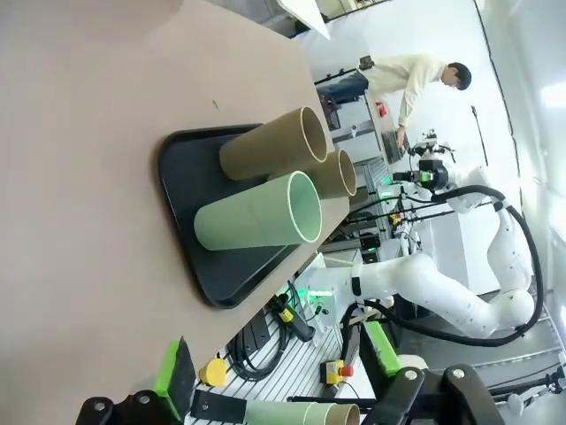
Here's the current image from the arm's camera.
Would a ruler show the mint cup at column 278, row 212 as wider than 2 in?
Yes
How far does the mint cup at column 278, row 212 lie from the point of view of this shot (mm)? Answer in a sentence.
In this image, the depth of the mint cup at column 278, row 212 is roughly 350 mm.
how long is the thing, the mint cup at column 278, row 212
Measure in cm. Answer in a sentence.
The physical length of the mint cup at column 278, row 212 comes to roughly 17.0 cm.
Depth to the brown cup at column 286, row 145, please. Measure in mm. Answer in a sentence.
The camera sees the brown cup at column 286, row 145 at a depth of 435 mm.
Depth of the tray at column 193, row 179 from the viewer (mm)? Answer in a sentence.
The estimated depth of the tray at column 193, row 179 from the camera is 447 mm.
